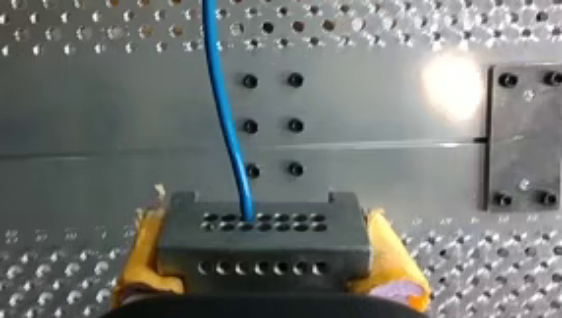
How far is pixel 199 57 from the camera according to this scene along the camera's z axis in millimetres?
388

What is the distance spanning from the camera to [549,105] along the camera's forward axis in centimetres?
40.3

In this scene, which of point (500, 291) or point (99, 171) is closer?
point (99, 171)

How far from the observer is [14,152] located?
39.1cm

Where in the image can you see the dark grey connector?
(262, 228)

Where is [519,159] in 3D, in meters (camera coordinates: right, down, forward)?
(0.161, 0.001, 0.410)

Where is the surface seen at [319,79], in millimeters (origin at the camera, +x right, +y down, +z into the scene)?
(26, -53, 396)

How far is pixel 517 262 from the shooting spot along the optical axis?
16.84 inches

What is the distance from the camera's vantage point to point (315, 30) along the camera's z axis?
0.390m

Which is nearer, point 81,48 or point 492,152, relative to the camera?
point 81,48

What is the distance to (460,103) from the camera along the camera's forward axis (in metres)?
0.405

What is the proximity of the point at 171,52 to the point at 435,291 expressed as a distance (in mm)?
248

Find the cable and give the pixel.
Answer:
(215, 48)

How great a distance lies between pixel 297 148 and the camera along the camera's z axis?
0.403 m

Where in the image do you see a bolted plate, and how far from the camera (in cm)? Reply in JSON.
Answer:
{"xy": [525, 136], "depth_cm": 40.7}

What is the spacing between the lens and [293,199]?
1.344ft

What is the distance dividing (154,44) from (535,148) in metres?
0.265

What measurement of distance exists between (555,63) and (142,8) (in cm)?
27.3

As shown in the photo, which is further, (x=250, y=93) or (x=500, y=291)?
(x=500, y=291)

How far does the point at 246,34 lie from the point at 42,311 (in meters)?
0.240
